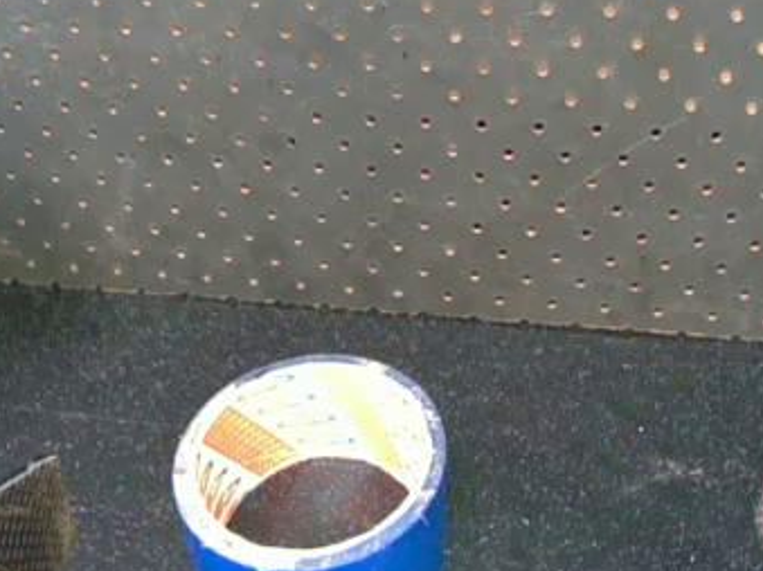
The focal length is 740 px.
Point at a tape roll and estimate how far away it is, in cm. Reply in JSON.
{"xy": [309, 475], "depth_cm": 29.4}
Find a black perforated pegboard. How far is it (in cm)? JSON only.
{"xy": [687, 82], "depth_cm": 31.0}
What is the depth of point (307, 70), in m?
0.336
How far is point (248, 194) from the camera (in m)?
0.367
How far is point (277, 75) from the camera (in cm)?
33.8
